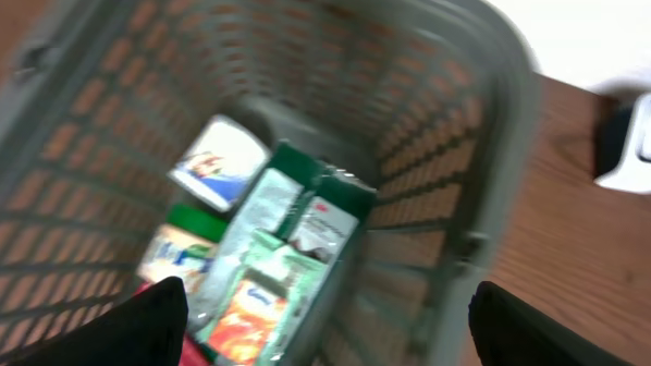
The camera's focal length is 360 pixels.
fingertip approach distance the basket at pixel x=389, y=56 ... 0.24 m
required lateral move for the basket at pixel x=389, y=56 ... Right
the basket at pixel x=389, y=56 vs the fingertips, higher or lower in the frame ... Higher
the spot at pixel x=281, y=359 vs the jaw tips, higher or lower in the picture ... Lower
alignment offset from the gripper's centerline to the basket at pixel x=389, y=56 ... 0.05 m to the right and 0.03 m up
